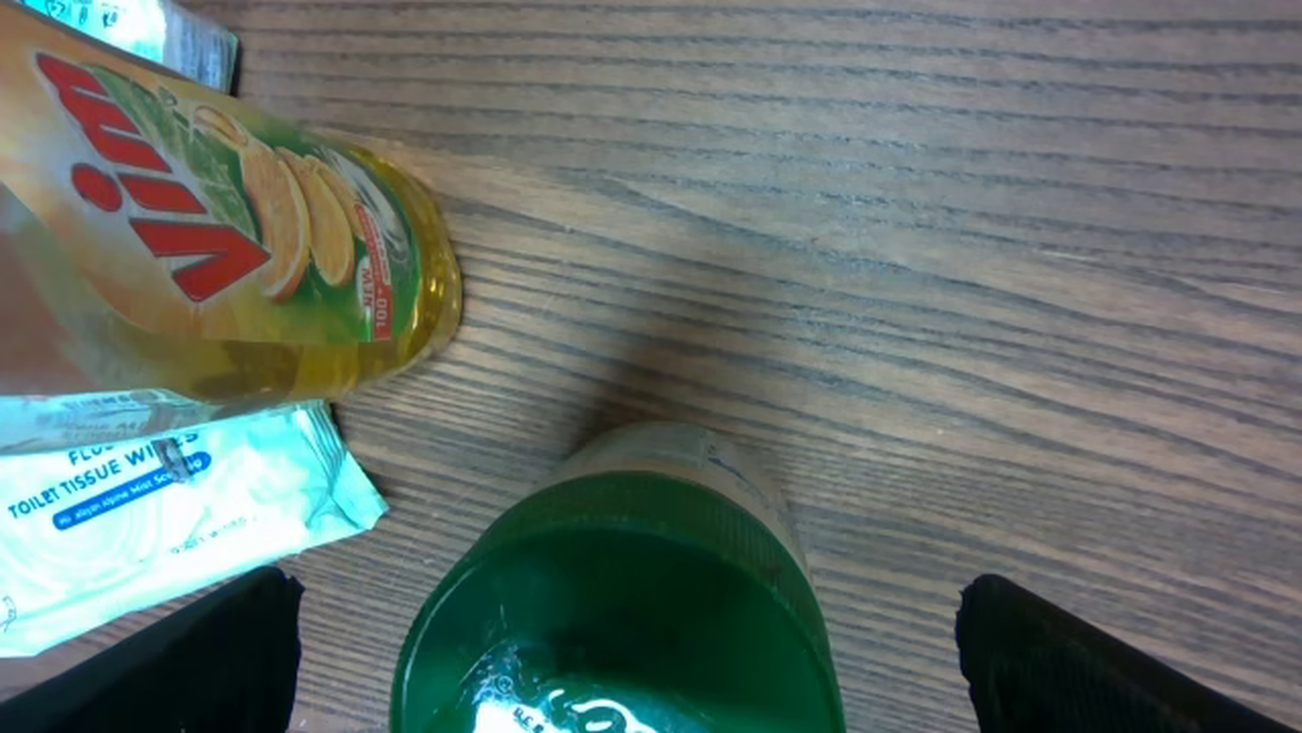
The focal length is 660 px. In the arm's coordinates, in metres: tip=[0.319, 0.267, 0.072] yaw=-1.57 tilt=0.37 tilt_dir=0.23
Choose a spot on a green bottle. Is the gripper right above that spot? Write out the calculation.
Green bottle: pixel (609, 609)
Spot straight below the gripper: (643, 605)
Gap right in the image ≈ -0.004 m
Gap up in the image ≈ 0.002 m
Image right, in the arm's axes = (cos(yaw), sin(yaw)) = (cos(-1.57), sin(-1.57)) = (0.001, -1.000)
Image up, in the arm's axes = (-sin(yaw), cos(yaw)) = (1.000, 0.001)
Move = gap right × image right + gap up × image up = -0.004 × (0.001, -1.000) + 0.002 × (1.000, 0.001) = (0.002, 0.004) m
Target = tip + move = (0.319, 0.267) + (0.002, 0.004) = (0.321, 0.271) m
Distance to move = √(0.002² + 0.004²) = 0.004 m
Lined up (within 0.02 m)? 0.004 < 0.02, so yes
